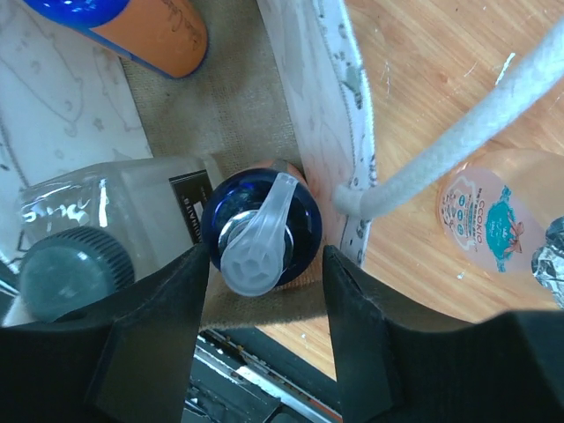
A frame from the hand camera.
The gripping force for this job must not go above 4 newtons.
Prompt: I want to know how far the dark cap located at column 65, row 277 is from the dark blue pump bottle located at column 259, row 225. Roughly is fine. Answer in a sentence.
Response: A string stretched from the dark cap located at column 65, row 277 to the dark blue pump bottle located at column 259, row 225 would measure 65 mm.

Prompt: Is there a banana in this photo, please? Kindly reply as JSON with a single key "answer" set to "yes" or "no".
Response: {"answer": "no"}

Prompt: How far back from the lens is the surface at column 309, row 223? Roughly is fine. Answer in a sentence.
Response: The distance from the camera to the surface at column 309, row 223 is 148 mm.

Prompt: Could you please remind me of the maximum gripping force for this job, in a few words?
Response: 4 newtons

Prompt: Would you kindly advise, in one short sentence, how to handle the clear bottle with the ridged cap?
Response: Grip it gently by its sides and keep it upright so that it doesn't leak.

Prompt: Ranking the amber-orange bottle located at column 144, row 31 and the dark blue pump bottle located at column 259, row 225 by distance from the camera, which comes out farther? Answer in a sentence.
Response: In this photo, of the amber-orange bottle located at column 144, row 31 and the dark blue pump bottle located at column 259, row 225, the more distant one is the amber-orange bottle.

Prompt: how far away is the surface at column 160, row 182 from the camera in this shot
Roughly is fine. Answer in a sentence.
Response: The camera is separated from the surface at column 160, row 182 by 162 mm.

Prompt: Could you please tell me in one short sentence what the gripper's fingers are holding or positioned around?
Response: The black fingers are positioned on either side of a bottle with a dark blue top and a pale nozzle.

